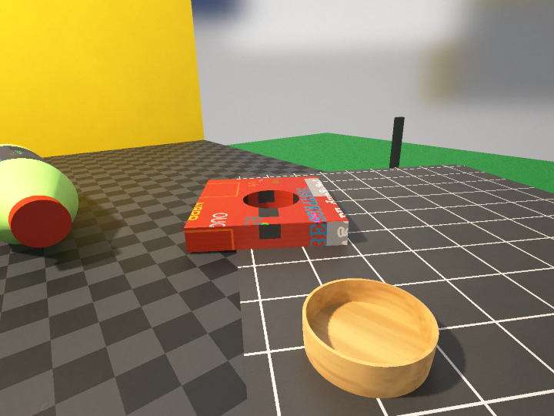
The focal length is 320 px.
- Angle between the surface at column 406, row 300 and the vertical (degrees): 2
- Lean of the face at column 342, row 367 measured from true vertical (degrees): 2
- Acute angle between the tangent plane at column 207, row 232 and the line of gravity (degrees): 0
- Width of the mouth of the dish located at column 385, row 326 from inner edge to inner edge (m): 0.050
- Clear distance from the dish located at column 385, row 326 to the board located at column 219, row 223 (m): 0.064
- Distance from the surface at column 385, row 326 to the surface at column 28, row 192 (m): 0.223
